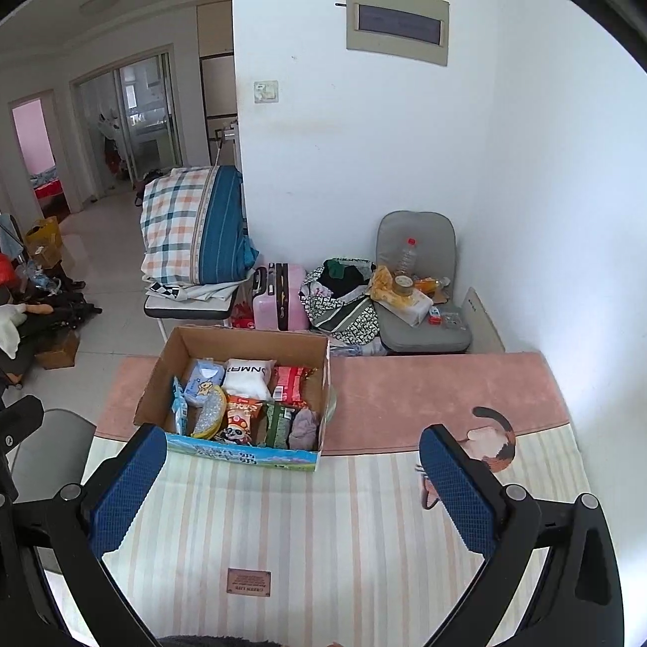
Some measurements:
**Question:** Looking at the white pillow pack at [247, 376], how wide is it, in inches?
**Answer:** ~3.7 inches

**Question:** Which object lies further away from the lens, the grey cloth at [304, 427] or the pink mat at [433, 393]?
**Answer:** The pink mat

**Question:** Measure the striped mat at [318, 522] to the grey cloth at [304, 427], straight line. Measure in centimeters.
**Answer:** ~18.4 centimeters

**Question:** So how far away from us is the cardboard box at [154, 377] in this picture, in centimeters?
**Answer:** ~57.9 centimeters

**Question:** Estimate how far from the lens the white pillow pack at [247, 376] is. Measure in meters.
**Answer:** ~0.632 meters

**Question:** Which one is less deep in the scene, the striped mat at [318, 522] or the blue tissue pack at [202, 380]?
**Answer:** The striped mat

